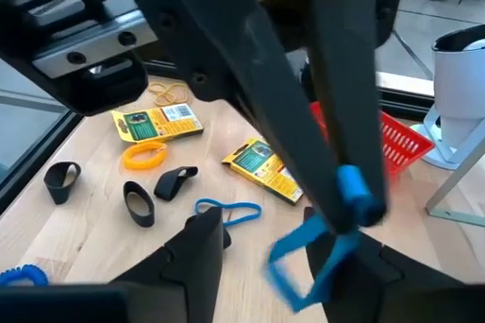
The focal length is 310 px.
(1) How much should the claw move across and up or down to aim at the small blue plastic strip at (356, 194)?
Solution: right by 0.7 inches; up by 1.0 inches
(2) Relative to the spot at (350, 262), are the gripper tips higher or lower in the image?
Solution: higher
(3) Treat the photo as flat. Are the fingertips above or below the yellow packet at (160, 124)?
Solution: below
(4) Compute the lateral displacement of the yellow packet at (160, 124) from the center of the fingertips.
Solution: left by 4.7 inches
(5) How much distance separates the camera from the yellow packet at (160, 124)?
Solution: 17.0 inches
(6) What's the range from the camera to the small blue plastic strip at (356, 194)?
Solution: 2.8 inches
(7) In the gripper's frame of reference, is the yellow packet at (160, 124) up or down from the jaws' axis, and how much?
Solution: down by 1.4 inches
